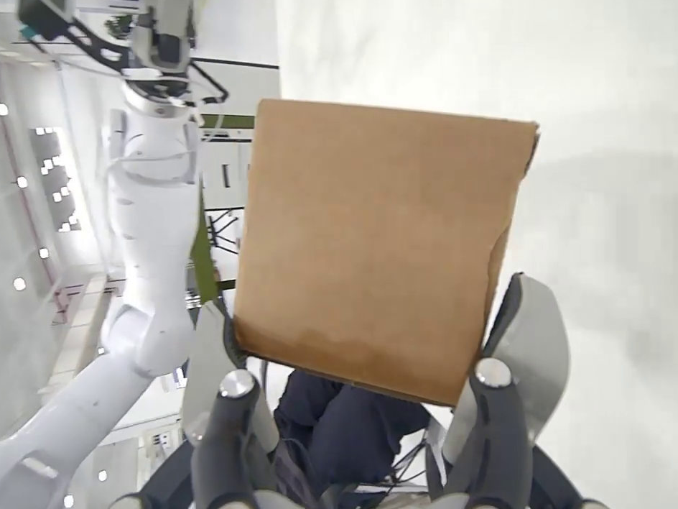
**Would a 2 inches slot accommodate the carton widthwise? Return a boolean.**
false

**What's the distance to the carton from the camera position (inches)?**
4.0

